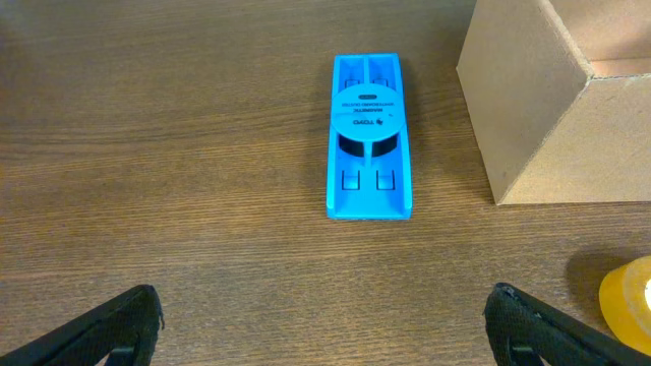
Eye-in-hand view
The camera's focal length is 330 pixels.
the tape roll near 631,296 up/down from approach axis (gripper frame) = down by 5 centimetres
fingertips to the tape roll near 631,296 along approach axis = 5 centimetres
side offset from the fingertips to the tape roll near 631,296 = right by 15 centimetres
